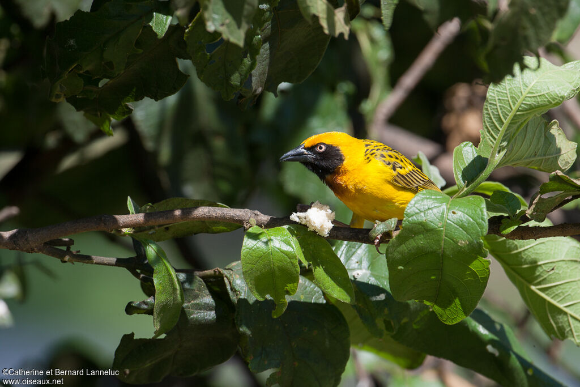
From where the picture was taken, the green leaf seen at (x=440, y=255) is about 49.7 centimetres away.
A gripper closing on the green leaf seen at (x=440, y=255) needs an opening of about 6.0 centimetres.
